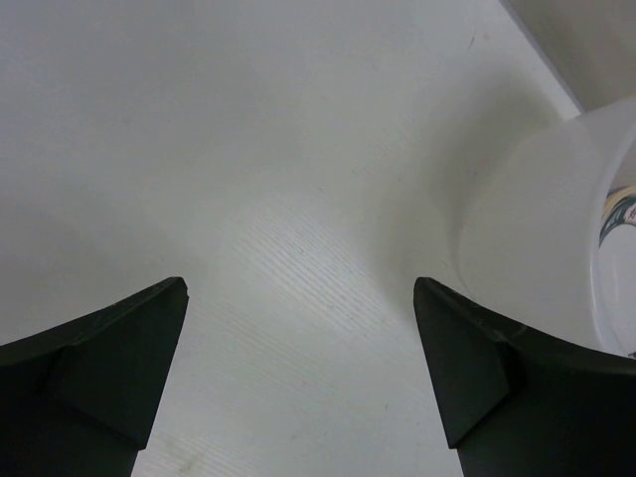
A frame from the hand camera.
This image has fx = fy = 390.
1. Camera-to-point at [397, 308] range (m)? Leave out the unit.
0.360
2. depth of the point at [534, 127]
Answer in m. Leave out the unit.
0.434
3. Range to the point at [410, 356] (m)? Leave out the unit.
0.367
4. The point at [518, 24] is how far from the camera (m)? Leave out the unit.
0.424
5. Say whether the point at [344, 427] is located less than 0.8 meters from the camera that shot this.
yes
6. Is the point at [239, 60] less than 0.6 meters out from the lens?
yes
